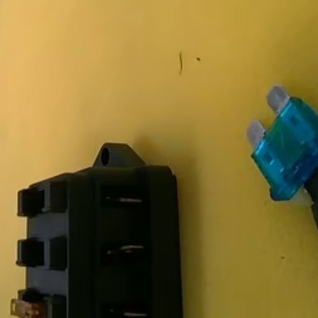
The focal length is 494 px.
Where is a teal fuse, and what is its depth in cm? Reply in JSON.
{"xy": [294, 150], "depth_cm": 9.5}
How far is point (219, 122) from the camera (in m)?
0.128
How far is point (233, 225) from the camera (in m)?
0.120
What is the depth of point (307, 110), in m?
0.096
